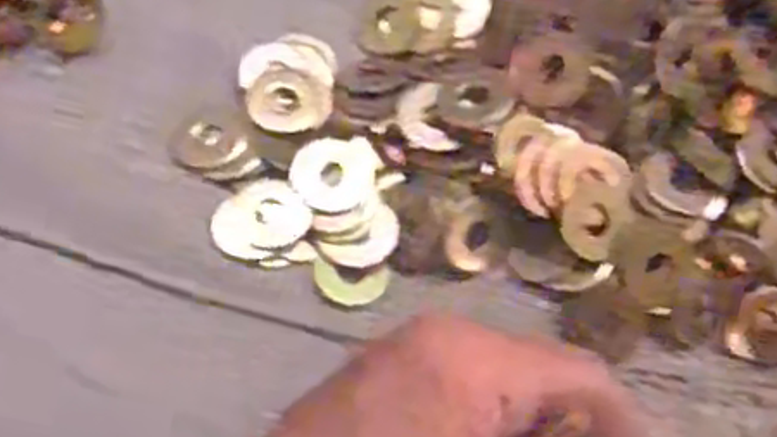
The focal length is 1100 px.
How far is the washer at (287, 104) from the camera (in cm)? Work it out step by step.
Opposite edges: (240, 95), (334, 95)
Actual span: about 2.7 cm
Apparent span = 334 - 240 = 94 px
Distance from the camera = focal length * actual span / apparent span = 1100 * 2.7 / 94 = 31.6 cm
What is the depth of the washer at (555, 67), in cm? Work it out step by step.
Opposite edges: (507, 72), (592, 72)
Actual span: about 2.3 cm
Apparent span = 592 - 507 = 85 px
Distance from the camera = focal length * actual span / apparent span = 1100 * 2.3 / 85 = 29.8 cm
